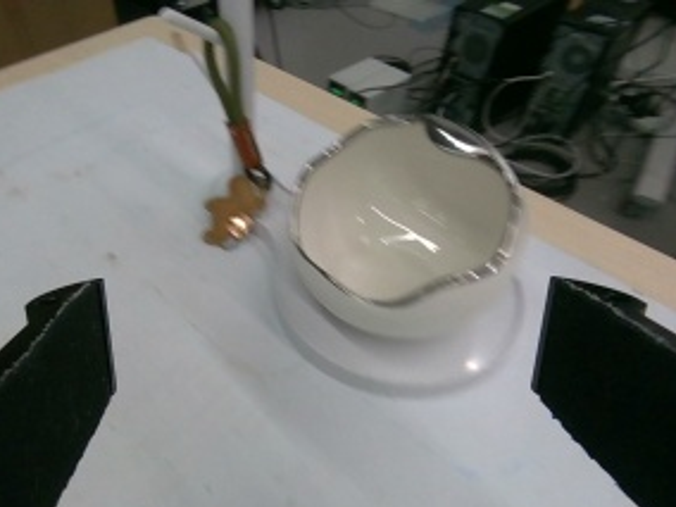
Could you tell me whether the bowl would fit into a gap 25 cm wide?
Options: No | Yes
Answer:
Yes
From this vantage point, how far off is the bowl?
Options: 18.6 cm | 33.1 cm
Answer:
33.1 cm
